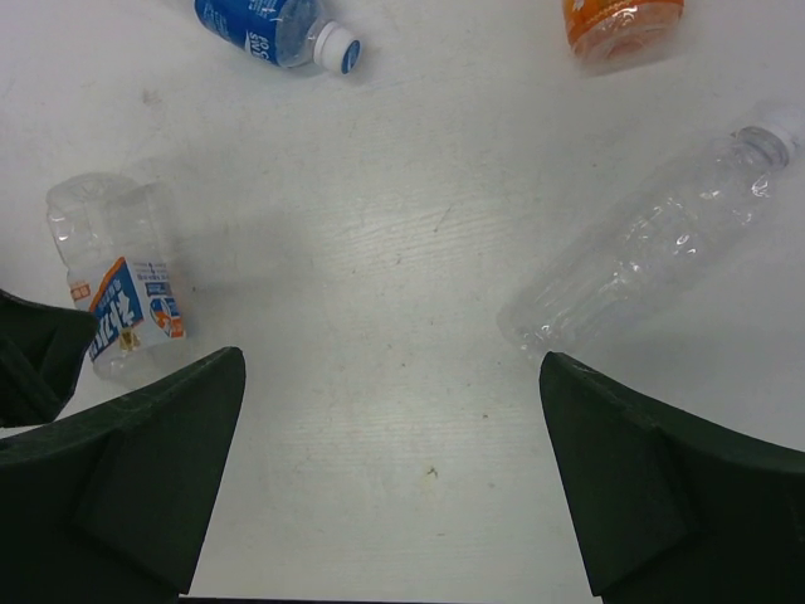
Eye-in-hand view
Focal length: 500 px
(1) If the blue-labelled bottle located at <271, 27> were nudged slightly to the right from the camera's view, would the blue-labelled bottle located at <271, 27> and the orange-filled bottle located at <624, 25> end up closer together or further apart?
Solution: Closer together.
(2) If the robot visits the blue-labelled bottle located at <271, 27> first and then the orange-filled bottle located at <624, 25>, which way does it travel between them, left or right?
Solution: Right.
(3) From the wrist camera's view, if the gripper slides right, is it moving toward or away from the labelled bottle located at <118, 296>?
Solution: Away from.
